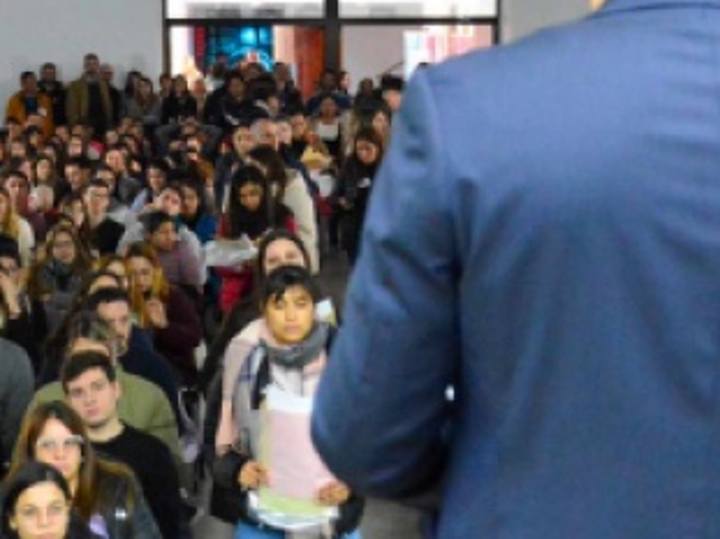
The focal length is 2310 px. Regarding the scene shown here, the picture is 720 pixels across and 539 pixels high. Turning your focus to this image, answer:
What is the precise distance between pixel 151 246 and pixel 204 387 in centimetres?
155

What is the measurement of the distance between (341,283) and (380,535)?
646 centimetres

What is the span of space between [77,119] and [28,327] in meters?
13.5

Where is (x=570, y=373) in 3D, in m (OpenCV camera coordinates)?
(0.13, 0.07, 1.46)

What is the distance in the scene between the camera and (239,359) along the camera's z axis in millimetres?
6302

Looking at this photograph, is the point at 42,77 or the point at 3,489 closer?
the point at 3,489

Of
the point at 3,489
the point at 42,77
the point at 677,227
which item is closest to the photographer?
the point at 677,227

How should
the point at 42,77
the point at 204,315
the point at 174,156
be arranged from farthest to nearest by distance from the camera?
the point at 42,77 > the point at 174,156 > the point at 204,315

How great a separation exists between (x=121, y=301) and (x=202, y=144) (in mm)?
9434

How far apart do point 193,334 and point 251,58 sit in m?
14.2

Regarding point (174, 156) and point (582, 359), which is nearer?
point (582, 359)

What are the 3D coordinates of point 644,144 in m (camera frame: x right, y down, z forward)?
(0.17, -0.08, 1.42)

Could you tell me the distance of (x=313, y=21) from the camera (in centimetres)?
2433

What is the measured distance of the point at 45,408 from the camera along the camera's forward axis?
246 inches

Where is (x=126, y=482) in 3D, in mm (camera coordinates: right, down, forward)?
(-629, 573, 6227)

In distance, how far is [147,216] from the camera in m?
11.4

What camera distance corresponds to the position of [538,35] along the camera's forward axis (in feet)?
4.86

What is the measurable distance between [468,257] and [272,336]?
4.73m

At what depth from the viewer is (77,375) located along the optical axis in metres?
6.87

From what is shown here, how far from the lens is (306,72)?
967 inches

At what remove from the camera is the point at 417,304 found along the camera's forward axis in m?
1.44

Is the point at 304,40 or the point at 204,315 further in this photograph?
the point at 304,40

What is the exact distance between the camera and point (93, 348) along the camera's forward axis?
23.0 feet
